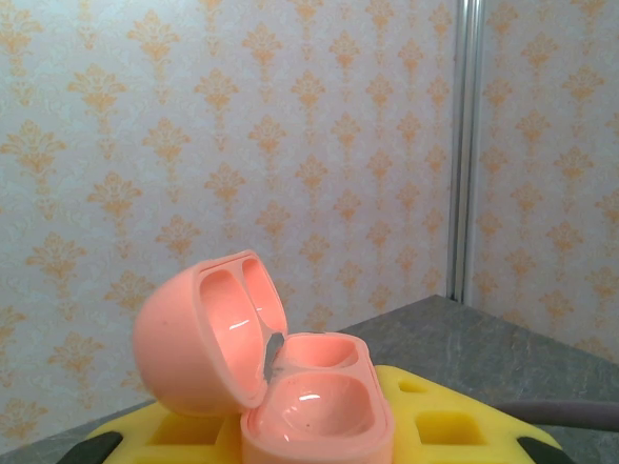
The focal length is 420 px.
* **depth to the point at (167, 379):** 5.7 cm
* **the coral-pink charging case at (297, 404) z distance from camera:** 6.8 cm
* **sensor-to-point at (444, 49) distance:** 75.9 cm
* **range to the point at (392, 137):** 72.9 cm
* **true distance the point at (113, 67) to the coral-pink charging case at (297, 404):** 51.4 cm
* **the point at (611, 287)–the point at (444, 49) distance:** 49.5 cm
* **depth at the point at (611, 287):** 64.5 cm
